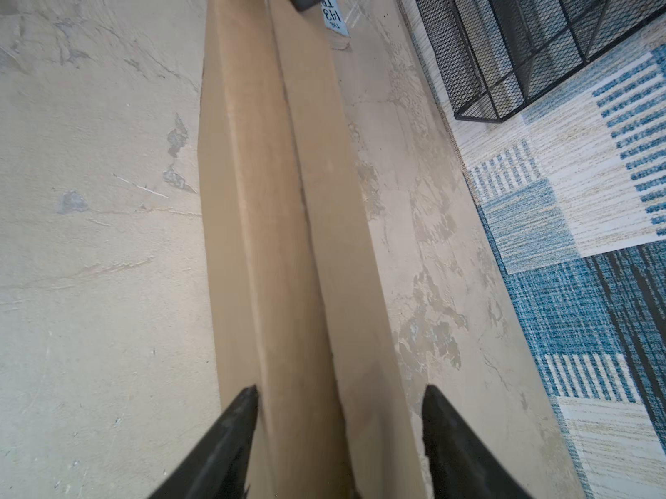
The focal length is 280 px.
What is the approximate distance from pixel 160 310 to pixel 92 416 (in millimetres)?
69

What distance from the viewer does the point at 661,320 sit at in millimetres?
370

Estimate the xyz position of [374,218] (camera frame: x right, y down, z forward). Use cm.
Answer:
(5.3, -3.7, 36.0)

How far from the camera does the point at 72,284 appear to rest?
197 mm

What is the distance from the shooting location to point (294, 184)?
0.105 meters

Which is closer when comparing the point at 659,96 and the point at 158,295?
the point at 158,295

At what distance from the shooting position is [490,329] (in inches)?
16.71

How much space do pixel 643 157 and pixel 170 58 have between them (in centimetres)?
57.4

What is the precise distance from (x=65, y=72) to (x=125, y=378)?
22.8cm

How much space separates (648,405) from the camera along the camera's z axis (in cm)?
39.5

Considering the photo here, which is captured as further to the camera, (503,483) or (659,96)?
(659,96)

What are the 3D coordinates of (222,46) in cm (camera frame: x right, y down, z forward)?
(-4.2, -7.2, 10.7)

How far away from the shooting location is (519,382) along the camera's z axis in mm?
427

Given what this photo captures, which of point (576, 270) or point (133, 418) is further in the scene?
point (576, 270)

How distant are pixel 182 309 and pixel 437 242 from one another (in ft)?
1.103

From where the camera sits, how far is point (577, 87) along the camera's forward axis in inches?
15.46

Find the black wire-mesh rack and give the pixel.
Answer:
[506, 52]

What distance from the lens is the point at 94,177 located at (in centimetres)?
21.9
